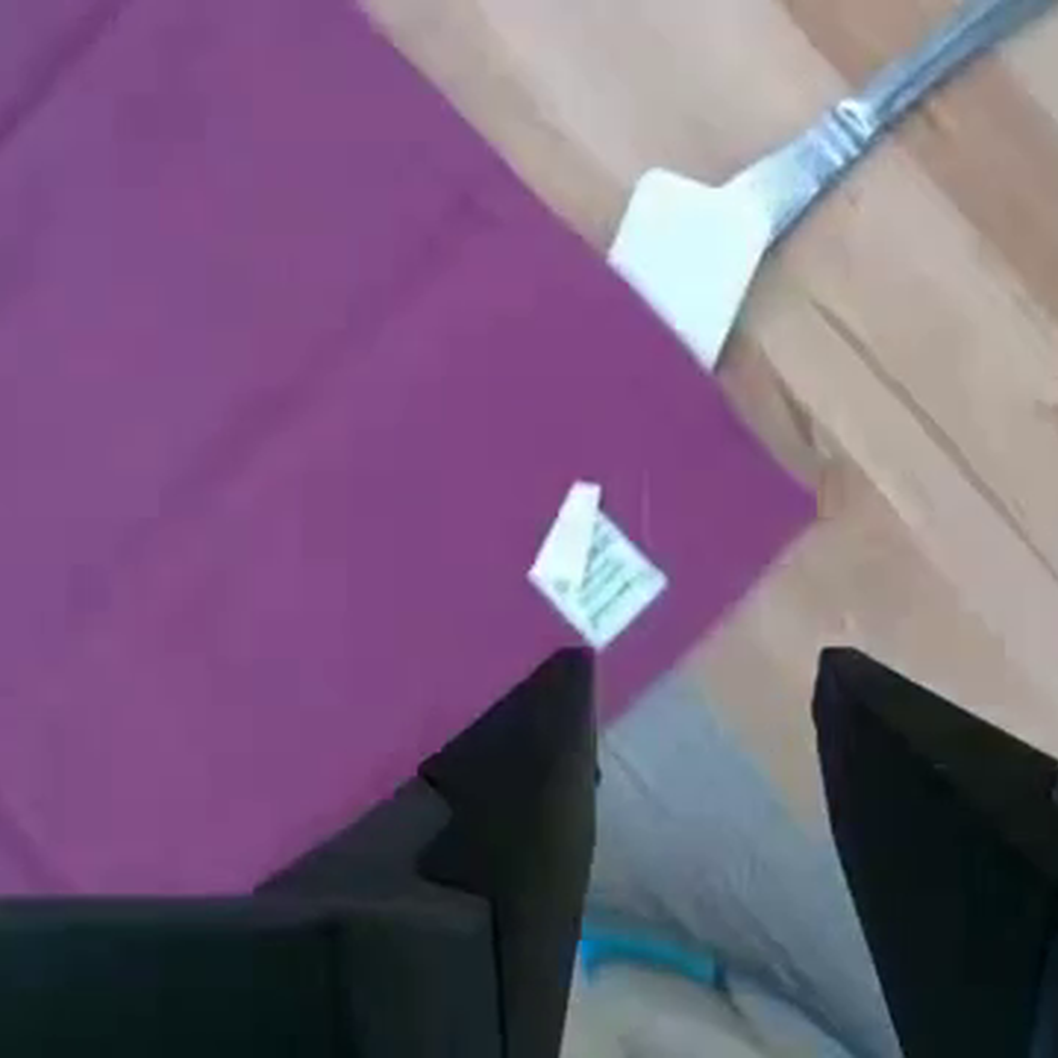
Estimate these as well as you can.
How wide does the hand have to open to take the small white tag at column 618, row 583? (Unit: metres) Answer in JSON. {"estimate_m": 0.031}
I'd like the distance from the camera to the magenta cloth. (Unit: metres) Answer in JSON. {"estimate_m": 0.259}
